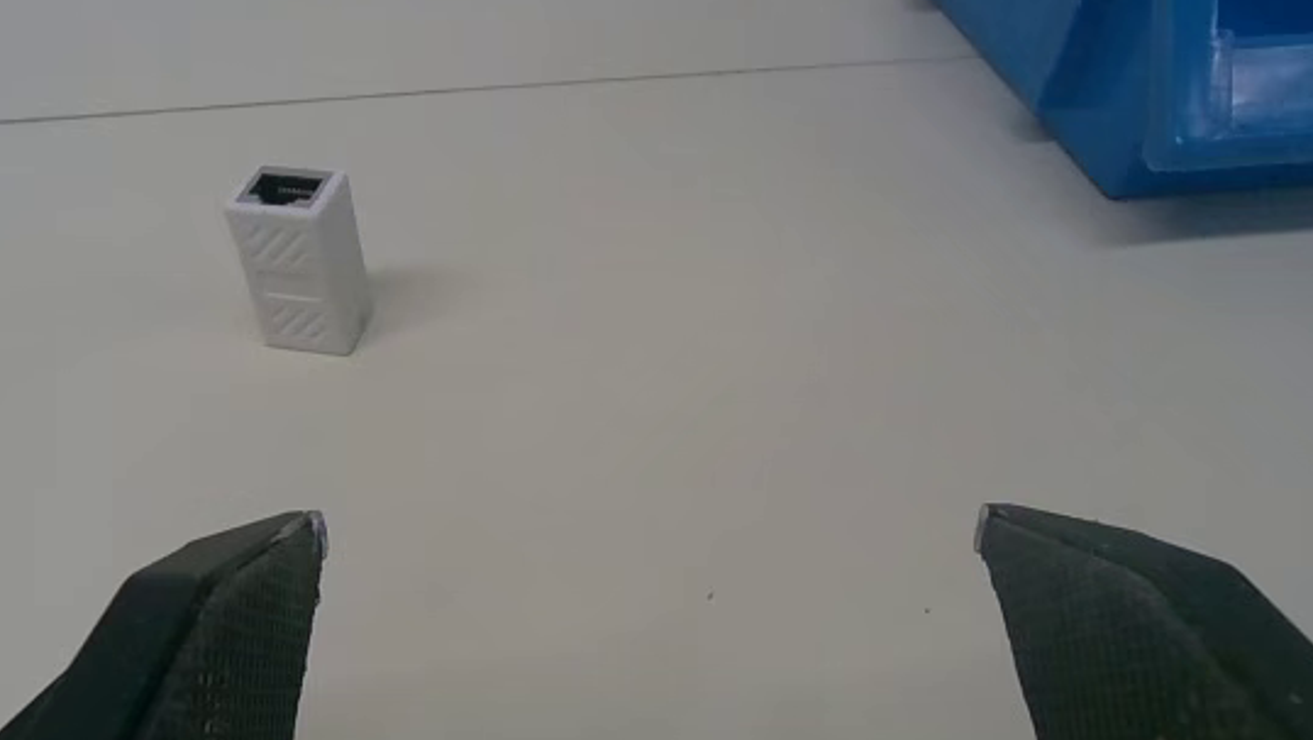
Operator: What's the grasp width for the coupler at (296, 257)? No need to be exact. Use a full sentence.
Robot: The real-world width of the coupler at (296, 257) is close to 3 cm.
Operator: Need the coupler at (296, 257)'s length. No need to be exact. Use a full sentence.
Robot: At full length, the coupler at (296, 257) measures close to 4 cm.
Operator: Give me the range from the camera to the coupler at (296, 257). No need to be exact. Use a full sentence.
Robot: The camera sees the coupler at (296, 257) at a depth of 21 cm.
